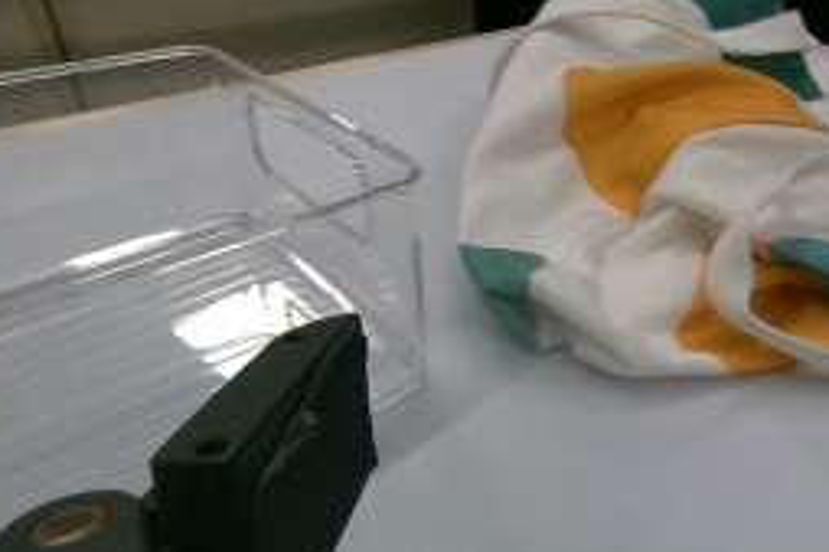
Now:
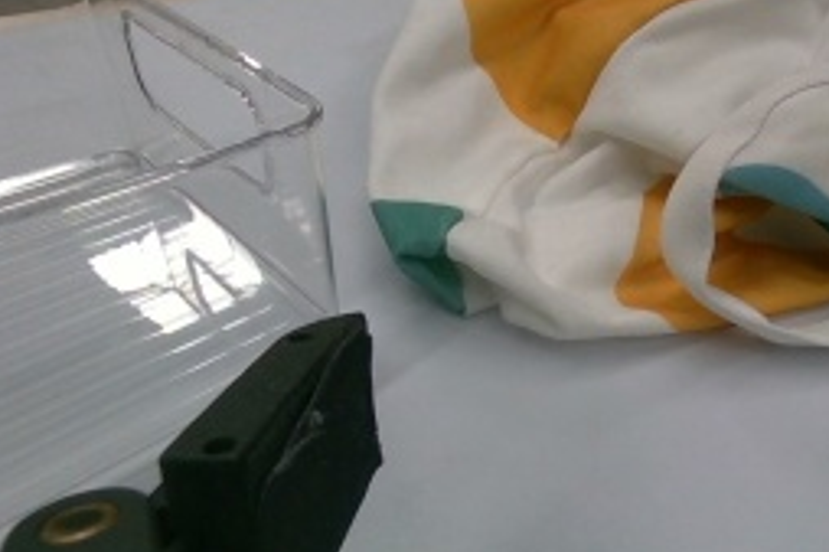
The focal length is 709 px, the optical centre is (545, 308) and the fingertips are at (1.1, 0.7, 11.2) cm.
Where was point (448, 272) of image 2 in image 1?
[525, 310]
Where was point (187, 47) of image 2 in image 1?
[304, 121]
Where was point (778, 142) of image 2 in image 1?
[814, 212]
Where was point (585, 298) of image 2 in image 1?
[650, 340]
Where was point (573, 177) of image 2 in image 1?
[642, 237]
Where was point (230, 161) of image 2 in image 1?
[334, 216]
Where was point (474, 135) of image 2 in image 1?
[557, 203]
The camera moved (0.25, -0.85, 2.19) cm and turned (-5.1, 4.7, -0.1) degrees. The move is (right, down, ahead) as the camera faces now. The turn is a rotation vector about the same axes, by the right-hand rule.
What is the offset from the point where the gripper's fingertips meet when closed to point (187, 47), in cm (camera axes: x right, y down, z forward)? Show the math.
Match in image 1: (304, 121)
Lens distortion: small
Without the rotation = (304, 121) rotated by (5.1, -4.7, 0.1) degrees = (229, 44)
Disparity in x = 229 - 187 = 42 px
Pixels from centre = 229 - 545 = -316 px
Depth = (focal length * move right - pixels from centre * move ahead) / disparity = (709 * 0.25 - (-316) * 2.19) / 42 = (177.25 - (-692.04)) / 42 = 869.29 / 42 = 20.7 cm
Right of the camera = (x - centre x) * depth / focal length = (187 - 545) * 20.7 / 709 = -10.5 cm
Down from the camera = (y - centre y) * depth / focal length = (47 - 308) * 20.7 / 709 = -7.6 cm
Offset = (right, down, depth) - fingertips = (-10.5, -7.6, 20.7) - (1.1, 0.7, 11.2) = (-11.6, -8.3, 9.5) cm
Is that point where the fingertips would close? no
